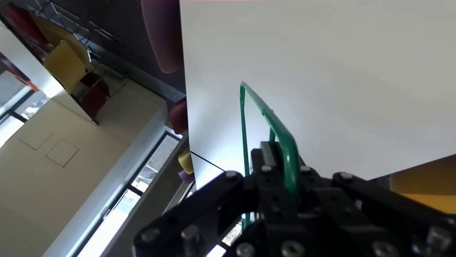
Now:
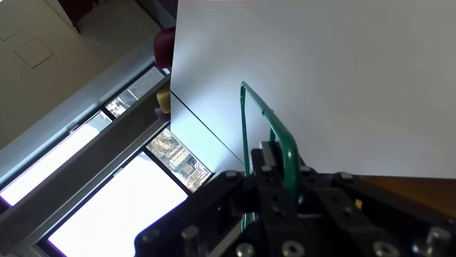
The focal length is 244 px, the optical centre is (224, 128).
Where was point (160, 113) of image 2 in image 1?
[184, 175]
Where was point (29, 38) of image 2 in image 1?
[57, 141]
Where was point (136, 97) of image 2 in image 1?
[155, 169]
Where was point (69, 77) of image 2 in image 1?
[95, 166]
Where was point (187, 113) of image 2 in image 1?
[208, 166]
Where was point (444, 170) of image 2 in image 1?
[450, 147]
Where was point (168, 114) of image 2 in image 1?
[192, 173]
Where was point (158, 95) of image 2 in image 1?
[179, 158]
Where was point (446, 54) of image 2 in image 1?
[401, 60]
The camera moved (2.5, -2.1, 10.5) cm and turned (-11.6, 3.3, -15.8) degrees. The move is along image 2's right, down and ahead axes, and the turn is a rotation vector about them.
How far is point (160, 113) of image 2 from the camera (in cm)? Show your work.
In image 1: (184, 175)
Lens distortion: small
With the camera's turn undone = (184, 175) rotated by (11.6, -3.3, 15.8) degrees = (166, 111)
Parallax in x = 166 − 160 = 6 px, too small to triangulate
Estimated depth ≈ 244.5 cm
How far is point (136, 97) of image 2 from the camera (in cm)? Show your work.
In image 1: (155, 169)
Lens distortion: small
With the camera's turn undone = (155, 169) rotated by (11.6, -3.3, 15.8) degrees = (138, 98)
Parallax in x = 138 − 136 = 2 px, too small to triangulate
Estimated depth ≈ 347.8 cm
